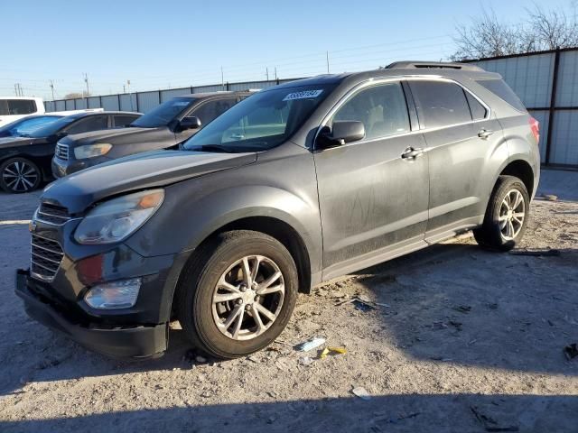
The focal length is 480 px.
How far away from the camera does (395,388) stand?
9.07 ft

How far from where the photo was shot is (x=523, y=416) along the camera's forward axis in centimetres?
248

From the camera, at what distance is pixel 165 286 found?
9.11 feet

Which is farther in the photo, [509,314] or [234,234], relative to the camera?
[509,314]

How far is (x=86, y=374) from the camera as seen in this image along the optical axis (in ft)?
10.1

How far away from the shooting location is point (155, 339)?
9.18 ft

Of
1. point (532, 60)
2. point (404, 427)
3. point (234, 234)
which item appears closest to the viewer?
point (404, 427)

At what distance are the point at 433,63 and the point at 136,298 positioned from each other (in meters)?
3.64

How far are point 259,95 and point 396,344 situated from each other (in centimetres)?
254

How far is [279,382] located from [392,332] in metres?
0.97

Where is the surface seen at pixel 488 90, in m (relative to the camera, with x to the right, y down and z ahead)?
(2.00, -1.27, 4.85)

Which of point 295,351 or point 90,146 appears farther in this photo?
point 90,146

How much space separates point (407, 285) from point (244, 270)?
181 centimetres

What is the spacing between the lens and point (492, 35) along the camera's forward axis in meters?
25.5

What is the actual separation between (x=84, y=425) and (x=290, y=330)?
149 cm

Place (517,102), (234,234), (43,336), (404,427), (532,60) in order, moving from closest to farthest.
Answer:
1. (404,427)
2. (234,234)
3. (43,336)
4. (517,102)
5. (532,60)

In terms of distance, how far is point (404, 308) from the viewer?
379cm

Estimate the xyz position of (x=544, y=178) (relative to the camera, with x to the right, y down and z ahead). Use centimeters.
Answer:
(524, -79, 993)

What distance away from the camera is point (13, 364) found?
126 inches

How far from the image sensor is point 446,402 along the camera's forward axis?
261 centimetres

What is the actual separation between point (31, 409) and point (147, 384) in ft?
2.07

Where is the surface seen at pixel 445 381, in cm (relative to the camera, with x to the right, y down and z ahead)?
(91, 96, 281)

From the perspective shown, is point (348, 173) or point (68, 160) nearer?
point (348, 173)
